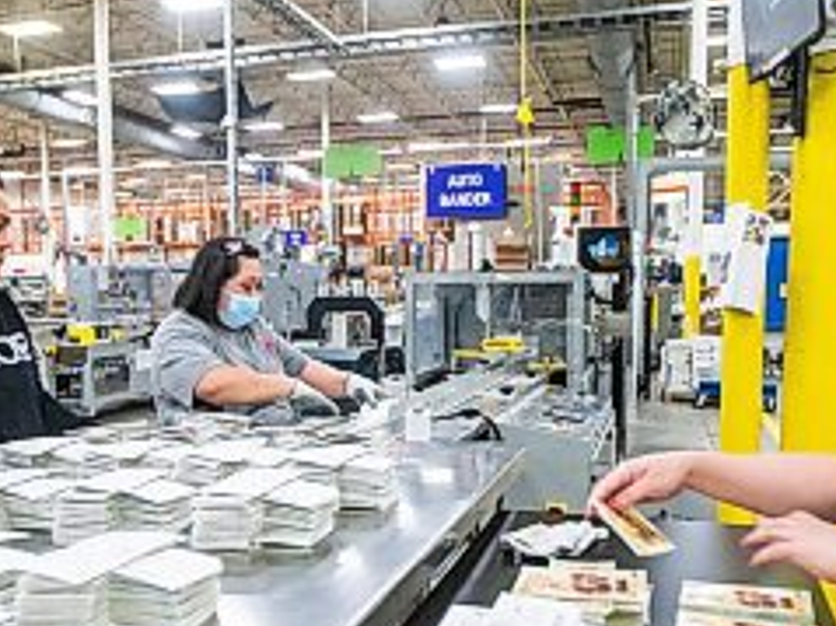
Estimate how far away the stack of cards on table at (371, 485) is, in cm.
171.5
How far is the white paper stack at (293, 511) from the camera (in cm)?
148.9
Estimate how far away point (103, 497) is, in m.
1.487
